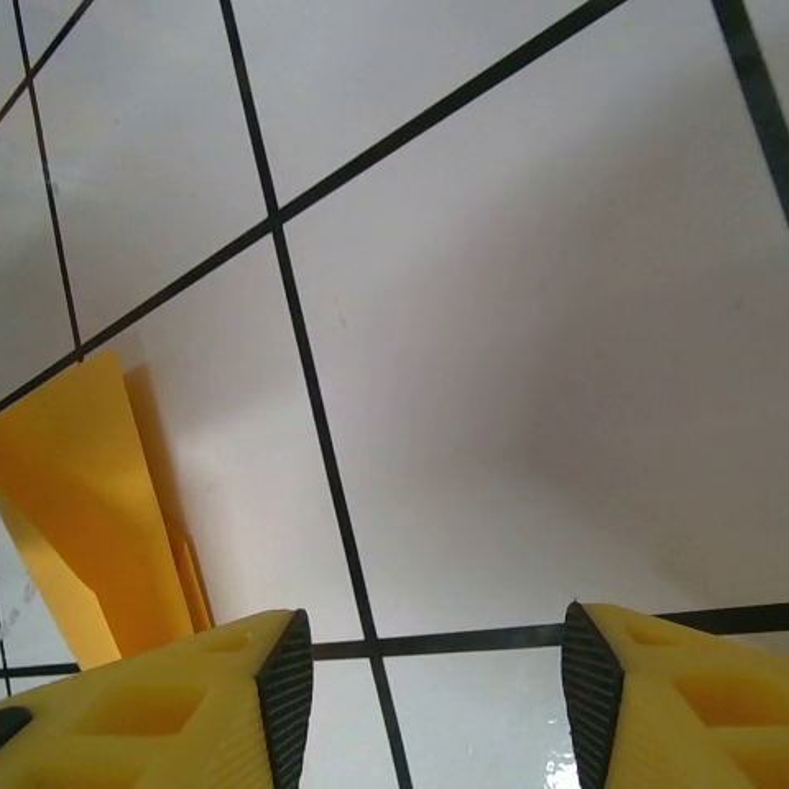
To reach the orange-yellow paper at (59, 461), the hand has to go left.
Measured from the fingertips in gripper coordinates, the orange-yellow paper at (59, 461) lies 0.113 m to the left, 0.032 m down and 0.100 m forward.
